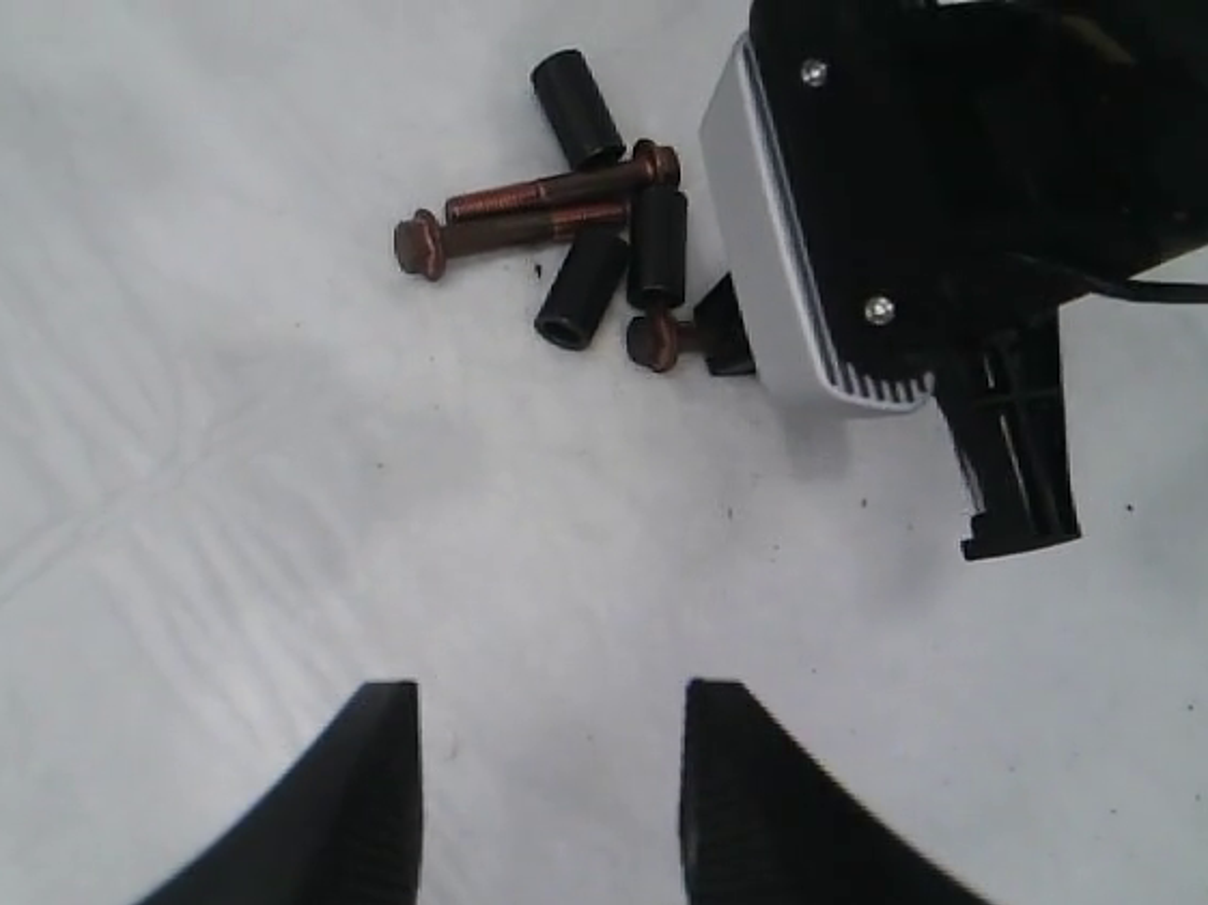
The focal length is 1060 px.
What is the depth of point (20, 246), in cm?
27.5
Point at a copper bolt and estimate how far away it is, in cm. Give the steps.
Pixel: (653, 162)
Edges: (445, 205), (678, 158)
Span in pixels = sqrt((678 - 445)**2 + (205 - 158)**2) = 238 px
True span ~ 7.5 cm
Depth = focal length * true span / span in pixels = 1060 * 7.5 / 238 = 33.4 cm
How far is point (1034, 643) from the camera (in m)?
0.346
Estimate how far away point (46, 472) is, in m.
0.266
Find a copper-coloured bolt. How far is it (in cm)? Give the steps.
Pixel: (657, 339)
Edges: (632, 357), (685, 323)
Span in pixels = sqrt((685 - 632)**2 + (357 - 323)**2) = 63 px
True span ~ 1.9 cm
Depth = focal length * true span / span in pixels = 1060 * 1.9 / 63 = 32.0 cm
